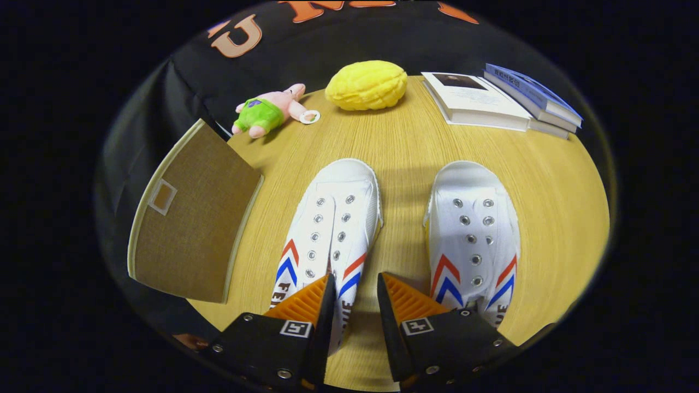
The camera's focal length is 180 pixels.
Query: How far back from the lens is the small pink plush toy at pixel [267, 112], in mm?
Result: 325 mm
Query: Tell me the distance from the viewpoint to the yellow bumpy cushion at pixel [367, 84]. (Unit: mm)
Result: 238 mm
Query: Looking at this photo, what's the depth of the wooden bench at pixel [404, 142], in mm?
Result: 247 mm
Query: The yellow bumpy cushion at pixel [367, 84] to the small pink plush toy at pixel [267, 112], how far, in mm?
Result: 236 mm
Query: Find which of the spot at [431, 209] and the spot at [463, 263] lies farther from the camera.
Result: the spot at [431, 209]
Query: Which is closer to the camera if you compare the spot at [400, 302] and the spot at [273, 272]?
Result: the spot at [400, 302]
